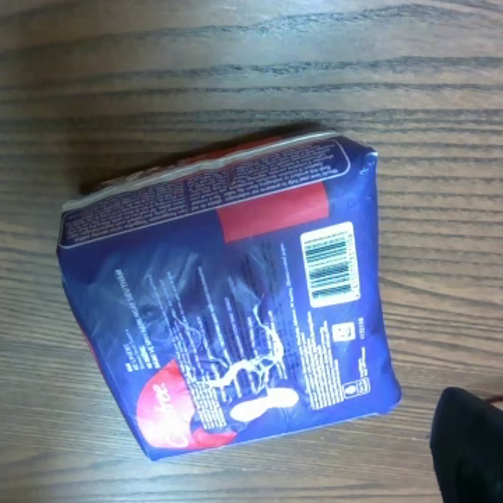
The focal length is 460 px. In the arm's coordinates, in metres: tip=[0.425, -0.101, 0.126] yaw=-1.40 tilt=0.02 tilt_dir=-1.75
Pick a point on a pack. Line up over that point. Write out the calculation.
Pack: pixel (217, 250)
Spot straight below the gripper: (179, 254)
Error right in the image ≈ 0.013 m
Error up in the image ≈ 0.002 m
Image right, in the arm's axes = (cos(yaw), sin(yaw)) = (cos(-1.40), sin(-1.40)) = (0.170, -0.985)
Image up, in the arm's axes = (-sin(yaw), cos(yaw)) = (0.985, 0.170)
Move = error right × image right + error up × image up = 0.013 × (0.170, -0.985) + 0.002 × (0.985, 0.170) = (0.004, -0.012) m
New position = tip + move = (0.425, -0.101) + (0.004, -0.012) = (0.429, -0.113) m
Length of the move = √(0.004² + (-0.012)²) = 0.013 m
Lined up before moving (within 0.02 m)? 0.013 < 0.02, so yes
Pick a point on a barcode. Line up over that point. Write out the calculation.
Barcode: pixel (329, 243)
Spot straight below the gripper: (179, 254)
Error right in the image ≈ 0.053 m
Error up in the image ≈ 0.005 m
Image right, in the arm's axes = (cos(yaw), sin(yaw)) = (cos(-1.40), sin(-1.40)) = (0.170, -0.985)
Image up, in the arm's axes = (-sin(yaw), cos(yaw)) = (0.985, 0.170)
Move = error right × image right + error up × image up = 0.053 × (0.170, -0.985) + 0.005 × (0.985, 0.170) = (0.014, -0.051) m
New position = tip + move = (0.425, -0.101) + (0.014, -0.051) = (0.439, -0.152) m
Length of the move = √(0.014² + (-0.051)²) = 0.053 m
Lined up before moving (within 0.02 m)? 0.053 ≥ 0.02, so no
